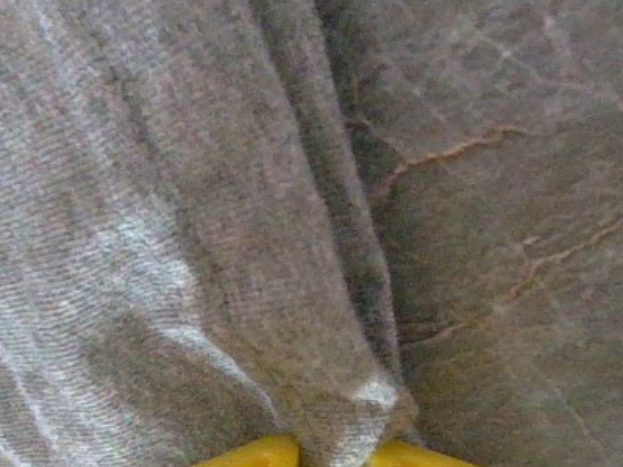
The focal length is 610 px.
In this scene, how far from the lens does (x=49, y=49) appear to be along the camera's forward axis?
0.081 m

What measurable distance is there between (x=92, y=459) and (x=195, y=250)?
4.0 centimetres

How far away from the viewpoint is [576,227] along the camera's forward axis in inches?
2.54

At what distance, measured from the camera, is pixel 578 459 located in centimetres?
7.8

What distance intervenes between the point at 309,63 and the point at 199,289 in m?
0.035

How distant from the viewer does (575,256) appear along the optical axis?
0.217ft

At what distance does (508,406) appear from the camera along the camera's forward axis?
0.079m

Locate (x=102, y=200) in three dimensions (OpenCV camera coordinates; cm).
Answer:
(-2.9, -0.5, 8.5)

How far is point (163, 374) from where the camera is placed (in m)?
0.093

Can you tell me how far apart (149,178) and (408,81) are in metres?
0.038

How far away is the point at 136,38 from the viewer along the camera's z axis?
77 millimetres

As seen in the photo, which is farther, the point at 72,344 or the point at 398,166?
the point at 72,344

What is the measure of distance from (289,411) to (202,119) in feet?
0.146

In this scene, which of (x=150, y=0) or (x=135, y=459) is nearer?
(x=150, y=0)

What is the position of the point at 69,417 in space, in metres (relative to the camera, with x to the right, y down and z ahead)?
(-0.038, 0.029, 0.096)

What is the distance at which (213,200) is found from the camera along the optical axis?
83mm

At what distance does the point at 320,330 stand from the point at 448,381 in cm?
1.9

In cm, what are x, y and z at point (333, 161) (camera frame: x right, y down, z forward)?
(0.3, -0.9, 7.4)

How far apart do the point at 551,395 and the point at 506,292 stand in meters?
0.016

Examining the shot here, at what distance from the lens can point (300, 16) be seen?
0.067 metres
